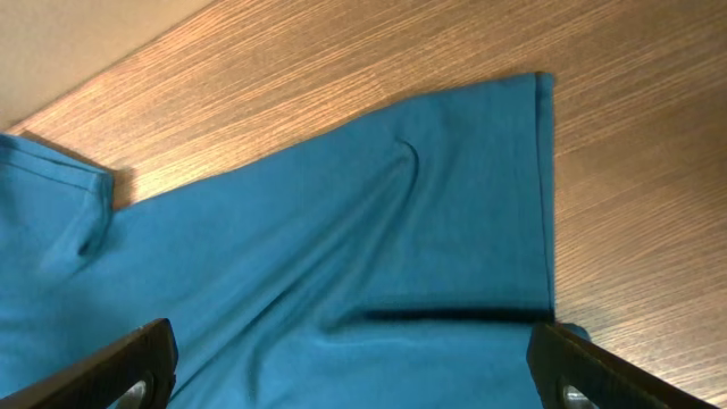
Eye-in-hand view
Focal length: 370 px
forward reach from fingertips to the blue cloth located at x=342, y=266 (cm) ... 21.2
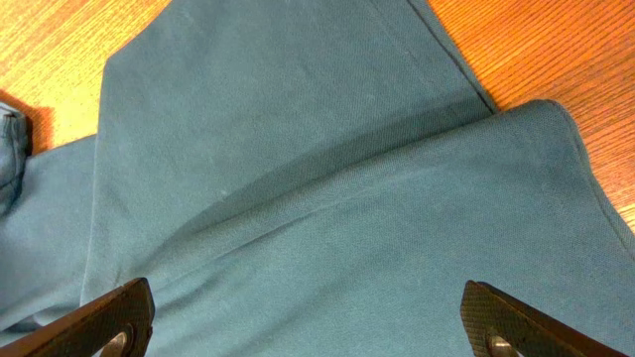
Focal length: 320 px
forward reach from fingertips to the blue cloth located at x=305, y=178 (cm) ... 14.3
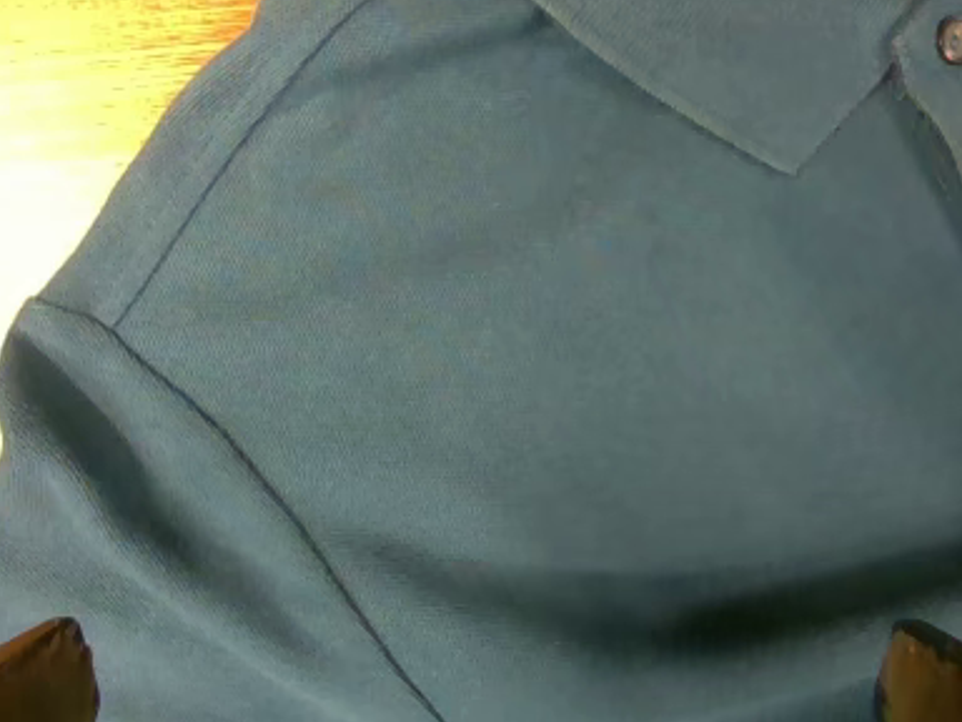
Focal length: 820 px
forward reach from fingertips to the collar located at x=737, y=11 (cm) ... 12.9
